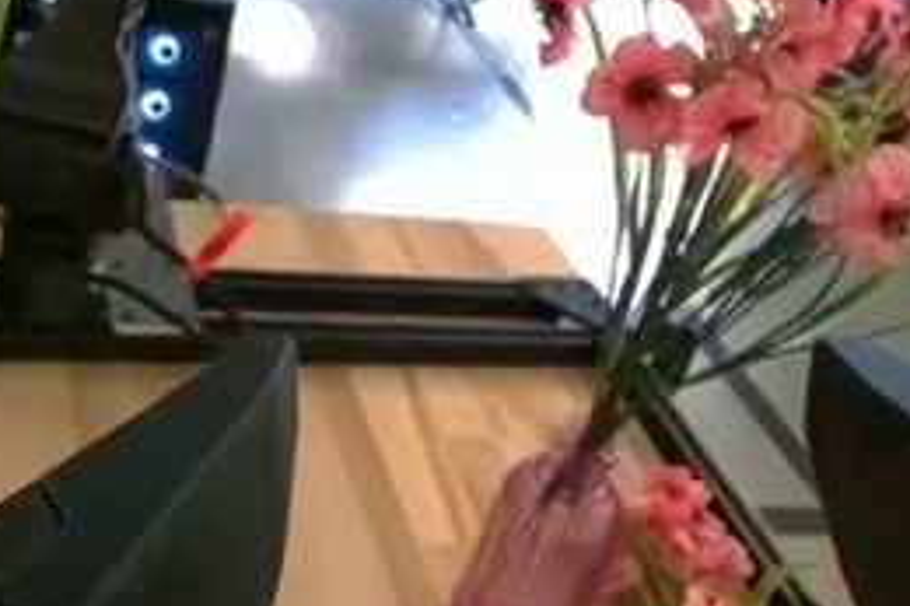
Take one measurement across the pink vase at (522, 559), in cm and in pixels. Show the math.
Real size ≈ 5.7 cm
Opposite edges: (480, 542), (596, 590)
Apparent size = √((596 − 480)² + (590 − 542)²) = 126 px
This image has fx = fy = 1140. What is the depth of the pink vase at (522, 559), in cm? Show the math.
Distance from the camera = focal length × real size / apparent size = 1140 × 5.7 / 126 = 51.6 cm
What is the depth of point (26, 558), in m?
0.064
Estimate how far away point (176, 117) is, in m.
2.261
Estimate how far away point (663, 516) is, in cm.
59.1
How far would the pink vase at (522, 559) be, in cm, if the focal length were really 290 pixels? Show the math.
Distance from the camera = focal length × real size / apparent size = 290 × 5.7 / 126 = 13.1 cm
